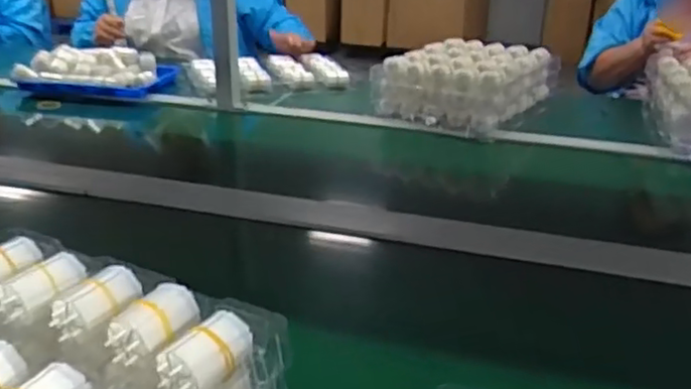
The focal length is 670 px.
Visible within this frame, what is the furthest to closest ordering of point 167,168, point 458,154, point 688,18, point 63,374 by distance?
point 167,168
point 688,18
point 458,154
point 63,374

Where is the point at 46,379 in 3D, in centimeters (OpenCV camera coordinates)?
(-17.0, 10.5, 37.9)

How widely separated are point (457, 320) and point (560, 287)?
311 millimetres

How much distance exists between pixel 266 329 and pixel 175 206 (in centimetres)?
79.0

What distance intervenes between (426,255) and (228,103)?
1.655 ft

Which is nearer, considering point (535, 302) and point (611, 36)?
point (535, 302)

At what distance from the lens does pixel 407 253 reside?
1390mm

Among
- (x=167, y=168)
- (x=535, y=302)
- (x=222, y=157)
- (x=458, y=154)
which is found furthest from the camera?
(x=167, y=168)

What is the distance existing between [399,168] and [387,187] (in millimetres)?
48

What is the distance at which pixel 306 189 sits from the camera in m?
1.394

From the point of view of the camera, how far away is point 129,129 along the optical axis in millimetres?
1937

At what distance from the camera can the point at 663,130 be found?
3.799ft

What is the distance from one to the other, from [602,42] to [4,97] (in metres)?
1.753

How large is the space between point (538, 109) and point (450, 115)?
238mm

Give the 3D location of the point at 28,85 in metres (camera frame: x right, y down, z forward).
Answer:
(-0.648, -0.224, 1.364)

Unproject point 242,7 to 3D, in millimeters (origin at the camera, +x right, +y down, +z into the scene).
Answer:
(-270, -488, 1741)

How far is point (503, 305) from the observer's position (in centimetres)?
119.9

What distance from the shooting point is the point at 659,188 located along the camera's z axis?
1.247m

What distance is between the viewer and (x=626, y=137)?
5.191 feet

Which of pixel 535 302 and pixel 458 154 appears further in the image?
pixel 458 154

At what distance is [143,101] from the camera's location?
4.514 feet

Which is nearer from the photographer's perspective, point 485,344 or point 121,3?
point 485,344

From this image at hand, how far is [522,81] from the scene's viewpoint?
4.129ft
